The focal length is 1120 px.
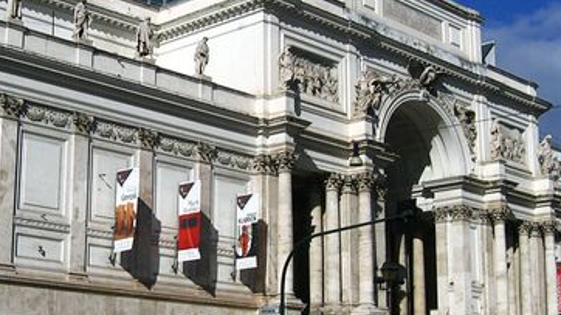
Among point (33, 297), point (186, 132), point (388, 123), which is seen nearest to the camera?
point (33, 297)

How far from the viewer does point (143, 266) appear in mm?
38370

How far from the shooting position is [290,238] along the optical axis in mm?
42508

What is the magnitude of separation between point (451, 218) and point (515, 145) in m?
7.67

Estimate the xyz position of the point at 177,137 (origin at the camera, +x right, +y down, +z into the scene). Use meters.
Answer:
(-3.76, -0.74, 40.79)

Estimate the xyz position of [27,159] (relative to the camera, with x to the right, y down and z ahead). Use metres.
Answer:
(-8.18, 0.05, 35.79)

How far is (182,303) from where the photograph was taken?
128 ft

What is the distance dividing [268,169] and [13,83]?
38.1 ft

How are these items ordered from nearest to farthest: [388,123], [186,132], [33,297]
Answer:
[33,297], [186,132], [388,123]

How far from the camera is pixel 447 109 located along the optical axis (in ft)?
177

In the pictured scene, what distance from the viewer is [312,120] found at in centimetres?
4571

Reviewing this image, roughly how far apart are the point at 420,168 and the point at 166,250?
1985 cm

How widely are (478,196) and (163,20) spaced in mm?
17950

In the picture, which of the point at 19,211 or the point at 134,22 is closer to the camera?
the point at 19,211

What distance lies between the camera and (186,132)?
4116cm

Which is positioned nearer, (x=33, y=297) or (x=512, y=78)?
(x=33, y=297)

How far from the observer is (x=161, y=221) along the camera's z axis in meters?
39.6

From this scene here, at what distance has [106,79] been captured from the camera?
38.2 meters

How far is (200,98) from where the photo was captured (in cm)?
4174

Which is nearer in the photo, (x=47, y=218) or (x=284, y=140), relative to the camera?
(x=47, y=218)

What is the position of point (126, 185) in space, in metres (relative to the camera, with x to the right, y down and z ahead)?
(-5.19, 0.94, 37.53)

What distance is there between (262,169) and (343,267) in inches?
214

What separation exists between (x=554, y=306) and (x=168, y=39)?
81.9 ft
